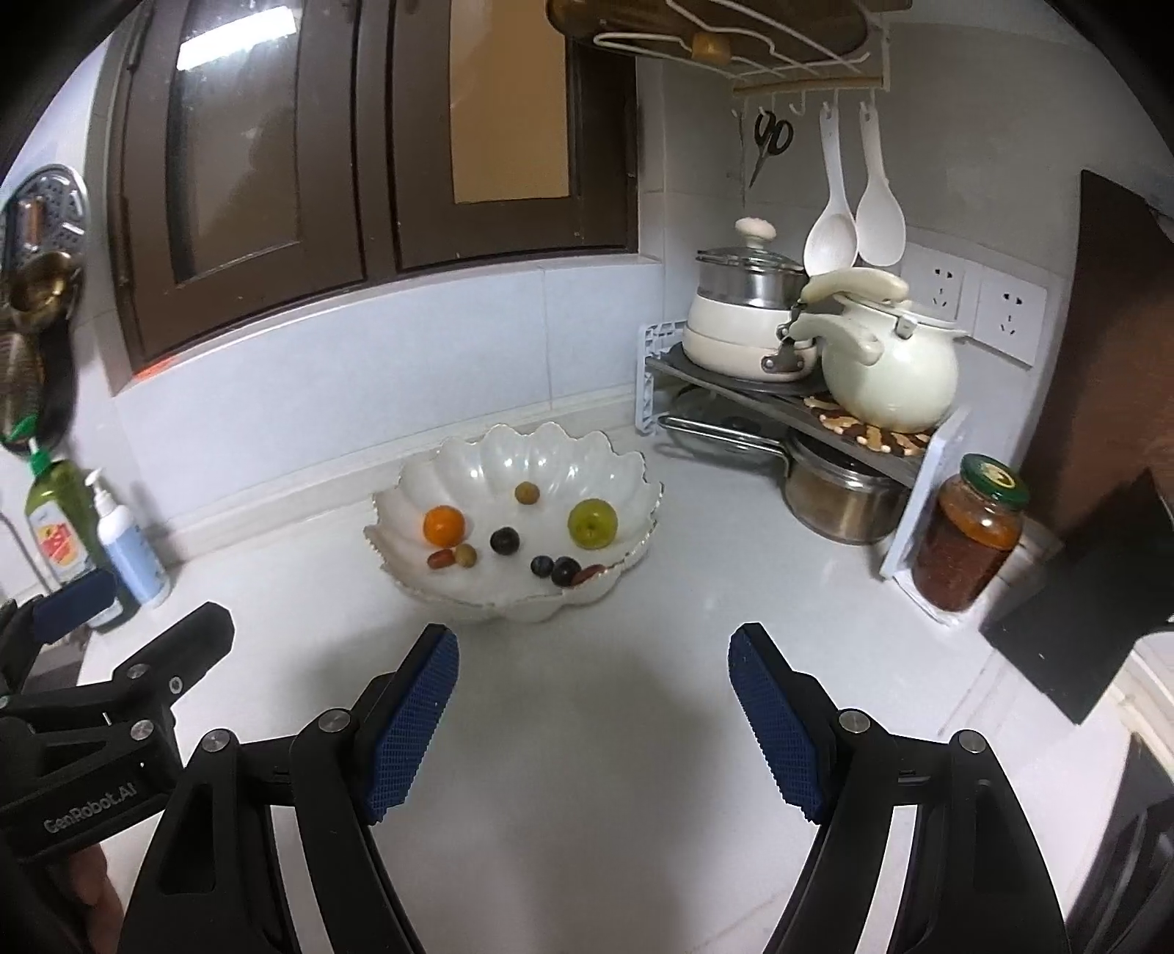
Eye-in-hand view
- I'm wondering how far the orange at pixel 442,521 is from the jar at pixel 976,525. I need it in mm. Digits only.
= 511
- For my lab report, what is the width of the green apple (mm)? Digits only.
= 48
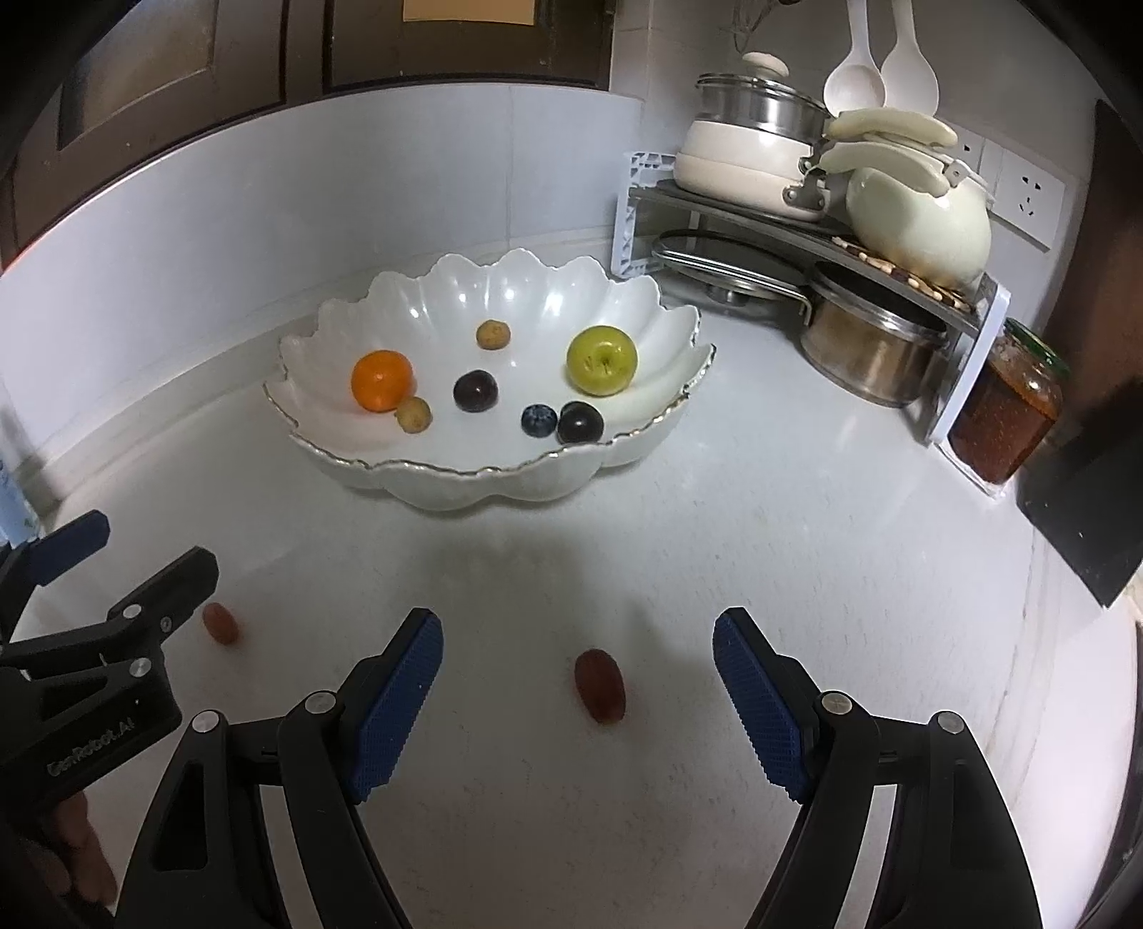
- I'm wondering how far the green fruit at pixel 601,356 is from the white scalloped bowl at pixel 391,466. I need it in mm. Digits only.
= 166
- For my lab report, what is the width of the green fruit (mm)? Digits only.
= 47
